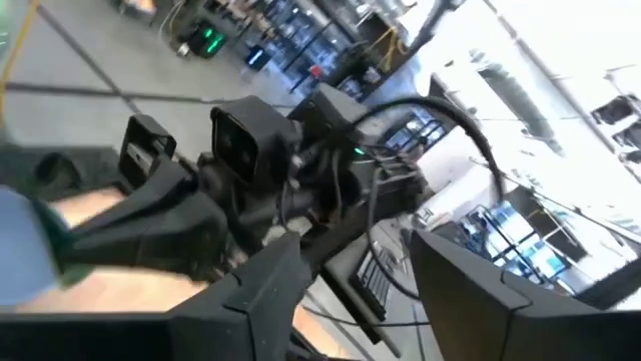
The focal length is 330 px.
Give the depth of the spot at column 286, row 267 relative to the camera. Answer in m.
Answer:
0.084
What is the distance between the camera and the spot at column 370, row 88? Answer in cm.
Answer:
92.8
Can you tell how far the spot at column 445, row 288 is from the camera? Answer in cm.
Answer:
8.2
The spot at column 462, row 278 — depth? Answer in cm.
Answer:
7.3
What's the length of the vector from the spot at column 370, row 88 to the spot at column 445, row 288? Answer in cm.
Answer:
90.3
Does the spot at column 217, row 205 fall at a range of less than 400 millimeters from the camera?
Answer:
Yes
